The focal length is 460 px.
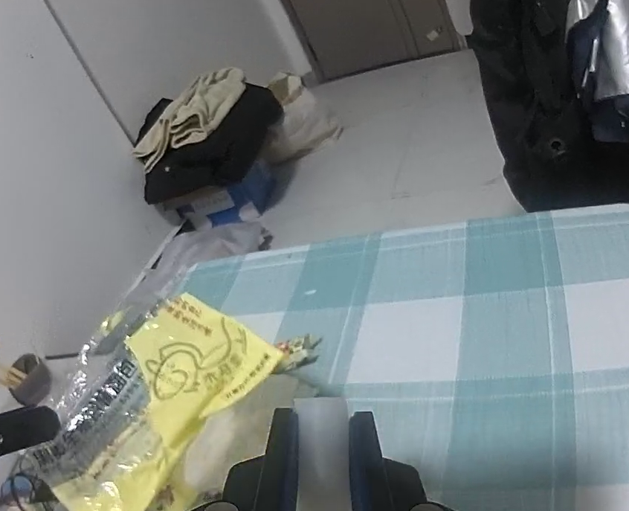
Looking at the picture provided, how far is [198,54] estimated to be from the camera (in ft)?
5.830

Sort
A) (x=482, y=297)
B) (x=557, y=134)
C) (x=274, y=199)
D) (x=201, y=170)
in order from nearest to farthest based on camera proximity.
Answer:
(x=482, y=297), (x=557, y=134), (x=201, y=170), (x=274, y=199)

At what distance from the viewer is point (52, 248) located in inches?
43.59

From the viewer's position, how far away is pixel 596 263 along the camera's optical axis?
0.907 ft

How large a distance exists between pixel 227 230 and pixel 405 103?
100.5cm

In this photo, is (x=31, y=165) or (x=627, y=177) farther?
(x=31, y=165)

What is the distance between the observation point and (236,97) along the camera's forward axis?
4.415 ft

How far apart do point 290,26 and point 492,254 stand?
2.466 m

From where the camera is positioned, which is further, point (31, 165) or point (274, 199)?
point (274, 199)

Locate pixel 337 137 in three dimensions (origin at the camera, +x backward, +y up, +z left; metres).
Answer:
(-1.787, 0.469, -0.091)

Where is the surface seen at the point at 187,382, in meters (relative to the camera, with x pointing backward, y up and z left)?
(-0.213, -0.061, 0.063)

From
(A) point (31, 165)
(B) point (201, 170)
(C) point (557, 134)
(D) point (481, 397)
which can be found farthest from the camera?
(B) point (201, 170)

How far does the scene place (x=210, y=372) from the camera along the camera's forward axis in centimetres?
21.5

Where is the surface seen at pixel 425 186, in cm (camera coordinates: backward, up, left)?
(-126.4, 19.9, -31.2)

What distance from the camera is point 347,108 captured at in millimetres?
2030

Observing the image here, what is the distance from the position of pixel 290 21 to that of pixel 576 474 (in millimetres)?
2642

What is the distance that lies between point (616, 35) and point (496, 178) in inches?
35.56

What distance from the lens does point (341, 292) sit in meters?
0.367

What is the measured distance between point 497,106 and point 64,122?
3.917ft

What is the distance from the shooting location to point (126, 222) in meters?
1.347

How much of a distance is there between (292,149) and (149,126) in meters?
0.536

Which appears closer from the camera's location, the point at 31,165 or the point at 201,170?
the point at 31,165

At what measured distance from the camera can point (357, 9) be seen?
7.419 ft
